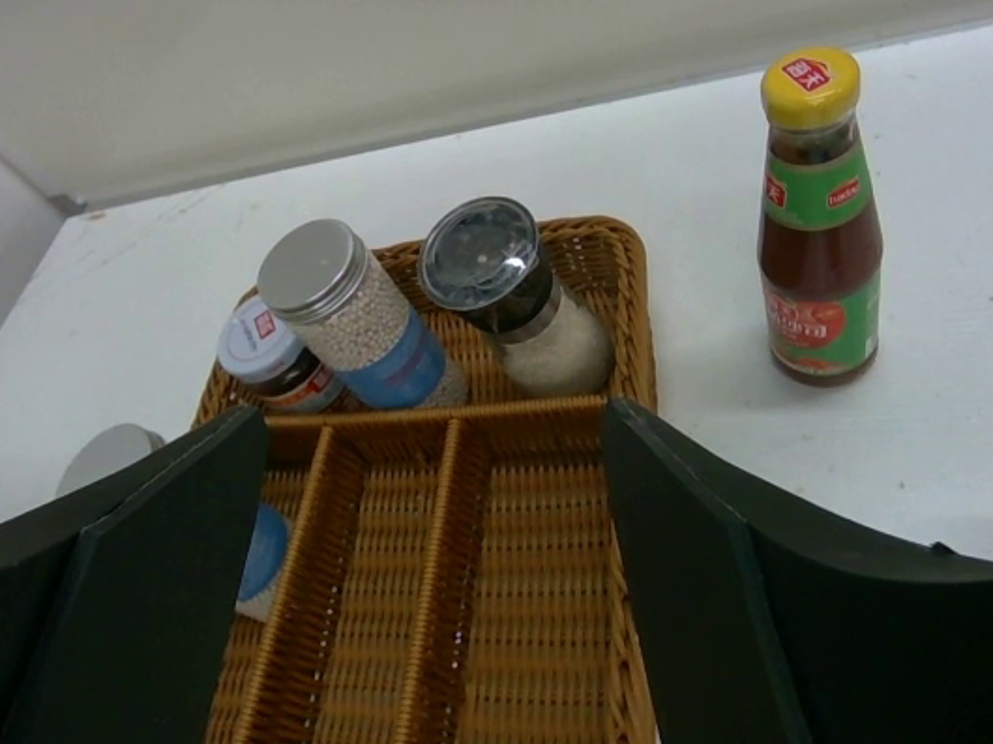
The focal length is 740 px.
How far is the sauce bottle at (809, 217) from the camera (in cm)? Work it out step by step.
Physical size ≈ 4.5 cm
Edges: (763, 217), (877, 217)
Apparent size = 877 − 763 = 114 px
Distance from the camera = focal length × physical size ÷ apparent size = 740 × 4.5 ÷ 114 = 29.2 cm
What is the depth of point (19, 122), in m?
0.806
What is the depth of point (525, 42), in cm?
59.8
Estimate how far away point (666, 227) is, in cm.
49.3
